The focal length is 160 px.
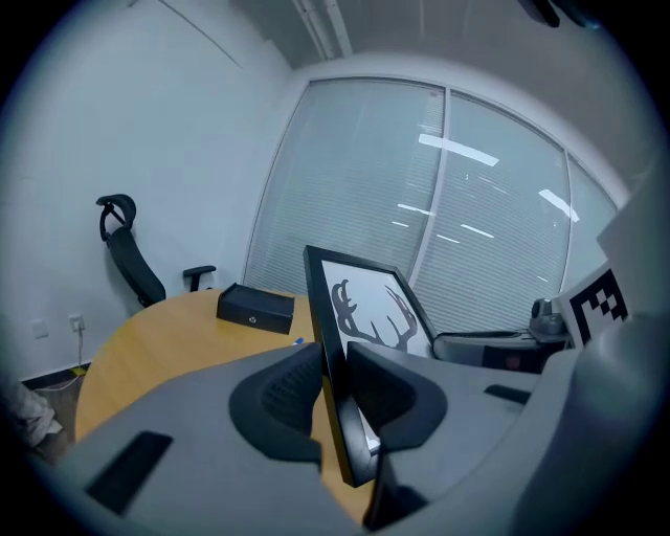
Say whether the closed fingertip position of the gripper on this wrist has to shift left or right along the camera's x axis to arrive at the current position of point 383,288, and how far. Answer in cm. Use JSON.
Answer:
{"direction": "right", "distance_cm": 4.4}

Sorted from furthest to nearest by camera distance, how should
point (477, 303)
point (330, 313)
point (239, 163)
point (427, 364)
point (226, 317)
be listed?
point (239, 163)
point (477, 303)
point (226, 317)
point (330, 313)
point (427, 364)

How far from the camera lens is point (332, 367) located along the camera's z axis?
97 millimetres

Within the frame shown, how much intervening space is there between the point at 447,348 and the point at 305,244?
0.965m

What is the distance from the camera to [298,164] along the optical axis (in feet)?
3.230

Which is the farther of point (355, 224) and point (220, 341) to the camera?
point (355, 224)

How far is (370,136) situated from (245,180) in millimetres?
976

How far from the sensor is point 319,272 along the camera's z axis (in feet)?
0.466

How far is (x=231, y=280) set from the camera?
1178 mm

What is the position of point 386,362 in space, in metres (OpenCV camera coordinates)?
(0.027, 0.050, 0.073)

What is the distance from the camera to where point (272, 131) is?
0.999 metres

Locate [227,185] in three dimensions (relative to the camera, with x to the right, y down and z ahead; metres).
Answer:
(-0.807, -0.611, 0.976)

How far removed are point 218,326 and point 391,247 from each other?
2.919 feet

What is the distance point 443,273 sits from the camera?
31.09 inches

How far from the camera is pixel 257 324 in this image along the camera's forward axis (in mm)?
507

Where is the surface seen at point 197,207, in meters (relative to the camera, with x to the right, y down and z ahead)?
(-0.942, -0.406, 0.839)

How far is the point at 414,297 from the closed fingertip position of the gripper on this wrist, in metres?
0.109

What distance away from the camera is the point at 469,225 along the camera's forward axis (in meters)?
0.732

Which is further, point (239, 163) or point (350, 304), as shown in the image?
point (239, 163)

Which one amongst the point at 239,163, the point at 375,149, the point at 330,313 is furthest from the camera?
the point at 239,163

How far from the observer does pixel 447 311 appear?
0.787 meters

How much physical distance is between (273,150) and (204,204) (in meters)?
0.655

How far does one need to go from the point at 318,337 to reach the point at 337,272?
0.064m

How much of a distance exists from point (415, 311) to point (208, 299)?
29.77 inches

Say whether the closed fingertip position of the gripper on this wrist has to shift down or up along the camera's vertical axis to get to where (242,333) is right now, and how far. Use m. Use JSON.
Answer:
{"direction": "down", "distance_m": 0.168}

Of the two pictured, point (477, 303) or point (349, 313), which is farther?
point (477, 303)

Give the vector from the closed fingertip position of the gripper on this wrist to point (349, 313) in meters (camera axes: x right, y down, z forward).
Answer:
(0.004, -0.014, 0.020)
